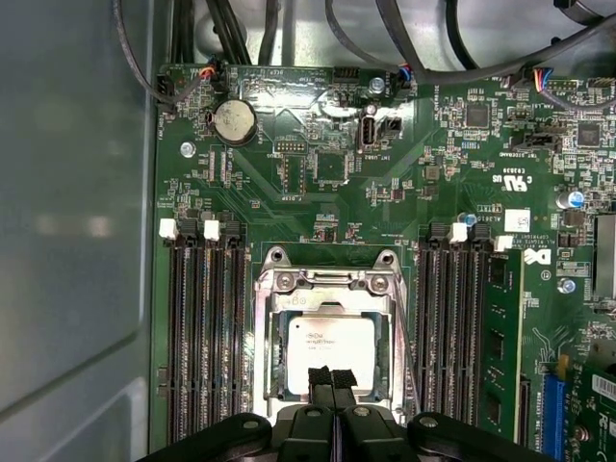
**Question:** Which is further into the scene, the spot at pixel (44, 244) or the motherboard at (319, 172)?
**Answer:** The motherboard at (319, 172) is the farther one.

**Question:** The motherboard at (319, 172) and the cpu cover at (326, 285): distance in cm?
**Answer:** About 5.7 cm apart.

**Question:** Figure out the depth difference between the spot at pixel (326, 296) and the closer spot at pixel (214, 446)
Answer in cm.
**Answer:** I'd say 9.4 cm.

